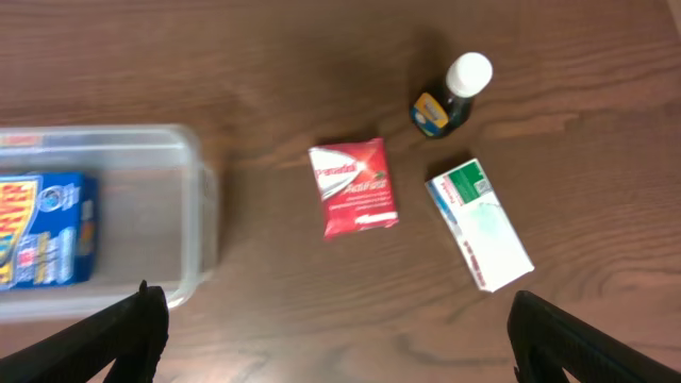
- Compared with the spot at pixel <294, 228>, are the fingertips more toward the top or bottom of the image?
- Bottom.
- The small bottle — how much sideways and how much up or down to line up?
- Right: 93 mm / up: 12 mm.
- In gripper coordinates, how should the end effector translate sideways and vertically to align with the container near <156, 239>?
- Left: 177 mm / down: 112 mm.
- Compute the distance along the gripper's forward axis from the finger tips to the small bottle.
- About 241 mm.
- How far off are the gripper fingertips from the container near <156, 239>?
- About 298 mm.
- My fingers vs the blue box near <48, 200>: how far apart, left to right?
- Left: 256 mm.
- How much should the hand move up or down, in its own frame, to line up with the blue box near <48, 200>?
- Down: 63 mm.
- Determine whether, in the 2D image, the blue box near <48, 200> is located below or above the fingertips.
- Above.
